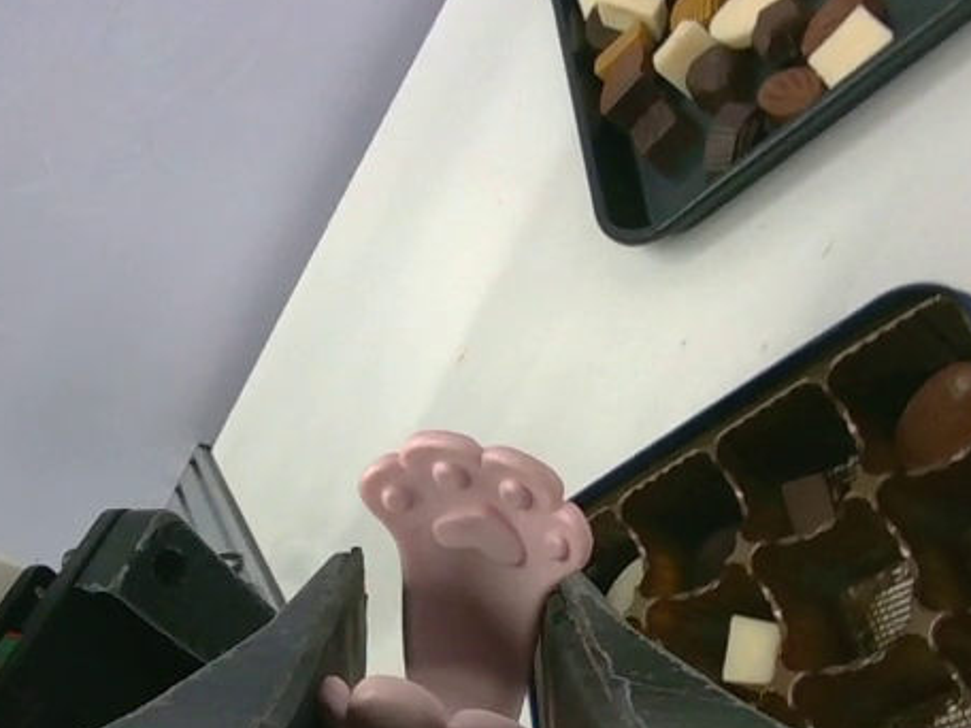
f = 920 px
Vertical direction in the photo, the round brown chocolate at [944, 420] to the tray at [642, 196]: up.
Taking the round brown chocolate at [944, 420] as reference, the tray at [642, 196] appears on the left side in the photo.
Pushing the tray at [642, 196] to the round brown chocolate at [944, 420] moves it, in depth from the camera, closer
